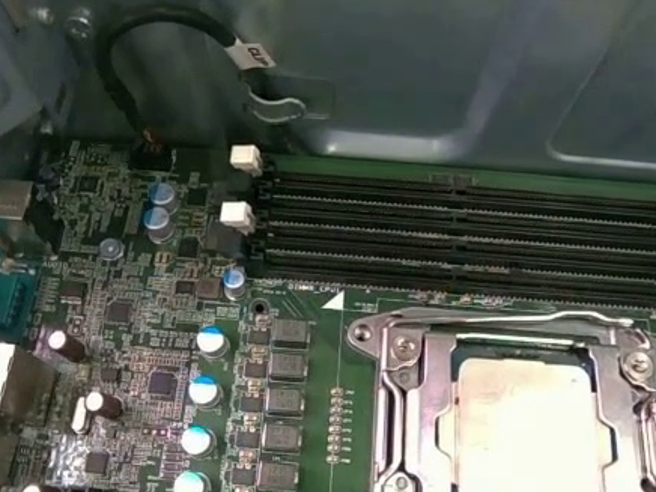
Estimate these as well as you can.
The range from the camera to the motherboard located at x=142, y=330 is 18.1 cm.
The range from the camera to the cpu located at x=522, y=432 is 16.4 cm.
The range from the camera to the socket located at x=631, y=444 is 16.5 cm.
